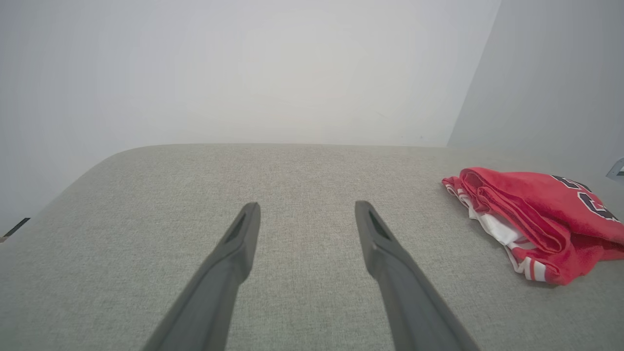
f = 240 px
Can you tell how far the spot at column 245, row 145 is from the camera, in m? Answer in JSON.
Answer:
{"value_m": 0.485}
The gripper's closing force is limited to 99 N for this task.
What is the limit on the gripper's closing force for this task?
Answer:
The closing force is limited to 99 N.
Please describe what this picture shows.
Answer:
Two dark gripper fingers extend over a plain grey surface with a crumpled red and white piece of fabric on the right and pale walls behind.
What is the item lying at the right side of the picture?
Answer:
A crumpled red and white garment
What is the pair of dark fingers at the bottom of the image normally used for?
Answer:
They are normally used for grasping and holding objects.
